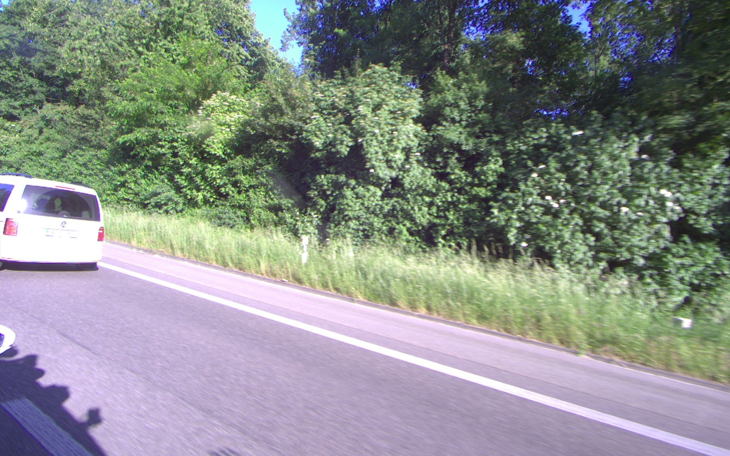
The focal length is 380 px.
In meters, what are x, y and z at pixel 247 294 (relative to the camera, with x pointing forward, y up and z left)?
(8.29, -1.20, 2.64)

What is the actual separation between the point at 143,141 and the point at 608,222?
804 inches

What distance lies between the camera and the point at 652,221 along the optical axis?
28.5 feet

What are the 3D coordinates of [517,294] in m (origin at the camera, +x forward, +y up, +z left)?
(8.47, -1.22, -3.40)

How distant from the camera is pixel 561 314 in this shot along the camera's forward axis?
282 inches

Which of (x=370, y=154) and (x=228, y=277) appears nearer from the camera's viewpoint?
(x=228, y=277)

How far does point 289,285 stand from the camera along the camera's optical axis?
1013 centimetres

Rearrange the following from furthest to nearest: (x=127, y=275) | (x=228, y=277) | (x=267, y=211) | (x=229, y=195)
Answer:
(x=229, y=195)
(x=267, y=211)
(x=228, y=277)
(x=127, y=275)

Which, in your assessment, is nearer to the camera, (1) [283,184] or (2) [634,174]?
(2) [634,174]

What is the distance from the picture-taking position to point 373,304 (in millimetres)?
8795

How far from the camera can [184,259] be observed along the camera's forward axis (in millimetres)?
12690

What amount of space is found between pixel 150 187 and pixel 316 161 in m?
9.17

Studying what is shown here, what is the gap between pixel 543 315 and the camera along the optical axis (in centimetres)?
723

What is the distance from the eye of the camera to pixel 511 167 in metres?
10.9

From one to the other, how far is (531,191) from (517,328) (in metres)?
3.98

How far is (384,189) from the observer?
42.7 feet

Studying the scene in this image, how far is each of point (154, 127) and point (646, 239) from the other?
862 inches

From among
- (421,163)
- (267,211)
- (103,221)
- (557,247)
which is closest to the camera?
(103,221)

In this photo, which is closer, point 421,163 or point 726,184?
point 726,184

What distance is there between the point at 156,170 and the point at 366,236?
44.0 ft

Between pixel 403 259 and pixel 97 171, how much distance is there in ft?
75.3

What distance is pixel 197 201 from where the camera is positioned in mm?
17775

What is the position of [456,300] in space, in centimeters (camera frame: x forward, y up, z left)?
(823, -131, -196)
